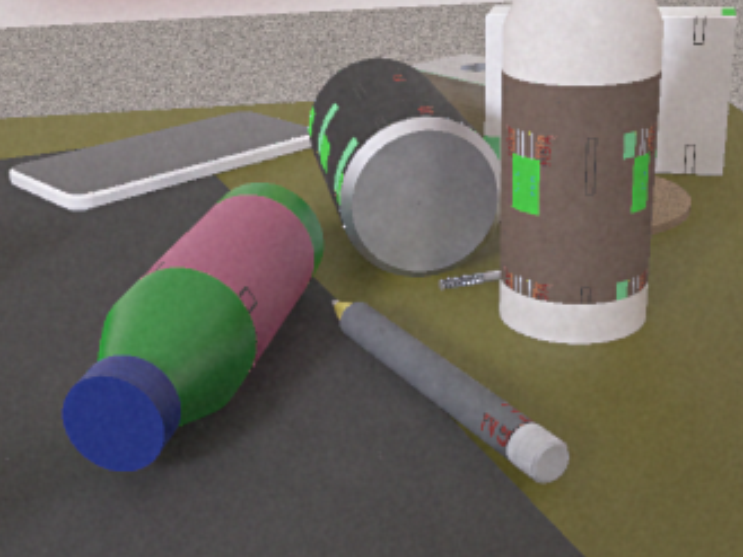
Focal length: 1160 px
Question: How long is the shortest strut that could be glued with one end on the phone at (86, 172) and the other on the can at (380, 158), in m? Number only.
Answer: 0.06

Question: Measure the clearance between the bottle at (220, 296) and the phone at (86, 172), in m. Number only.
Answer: 0.13

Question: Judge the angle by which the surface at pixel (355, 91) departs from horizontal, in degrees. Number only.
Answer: 29

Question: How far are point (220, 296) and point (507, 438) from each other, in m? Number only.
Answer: 0.10

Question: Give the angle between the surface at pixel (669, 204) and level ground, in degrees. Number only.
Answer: 1

